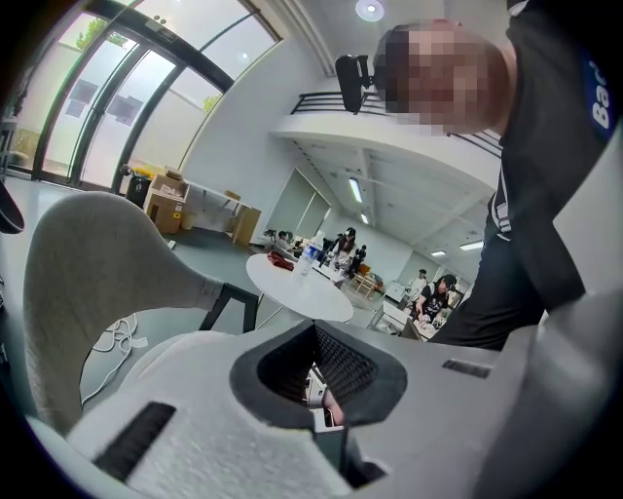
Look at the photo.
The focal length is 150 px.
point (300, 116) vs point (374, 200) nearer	point (300, 116)
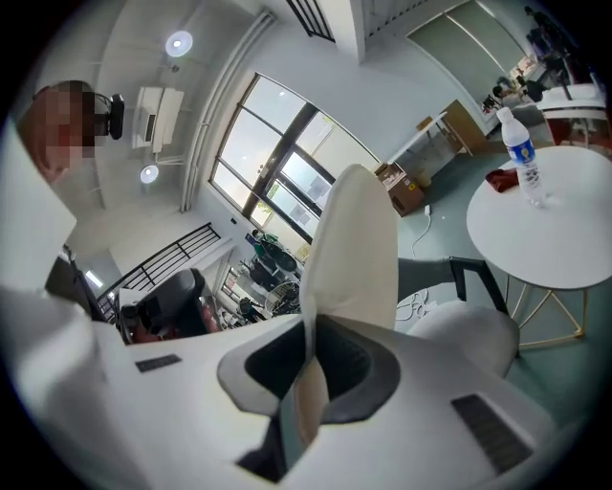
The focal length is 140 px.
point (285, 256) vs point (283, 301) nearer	point (283, 301)
